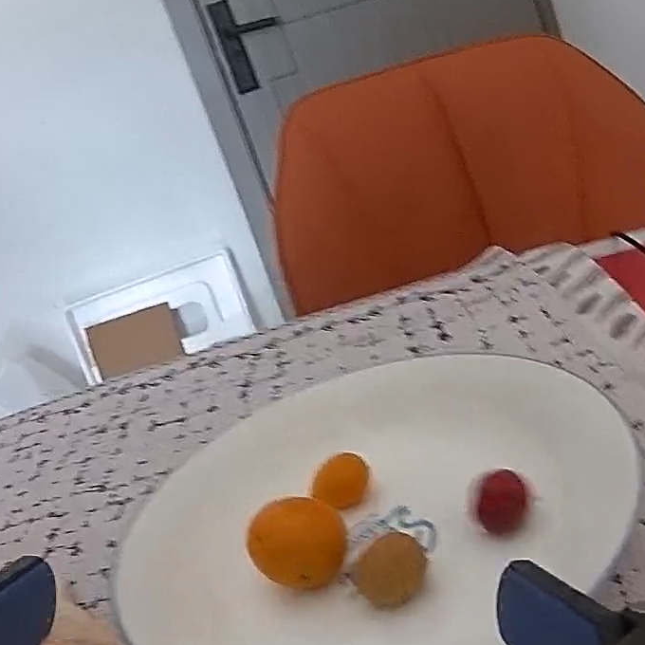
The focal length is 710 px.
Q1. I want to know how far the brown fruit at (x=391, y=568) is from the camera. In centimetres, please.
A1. 24.5

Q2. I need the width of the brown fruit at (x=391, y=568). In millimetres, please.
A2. 28

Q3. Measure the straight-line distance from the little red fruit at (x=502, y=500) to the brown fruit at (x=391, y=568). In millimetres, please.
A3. 49

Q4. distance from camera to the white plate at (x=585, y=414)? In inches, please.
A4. 10.3

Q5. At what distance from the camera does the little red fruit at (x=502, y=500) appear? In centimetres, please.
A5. 25.2

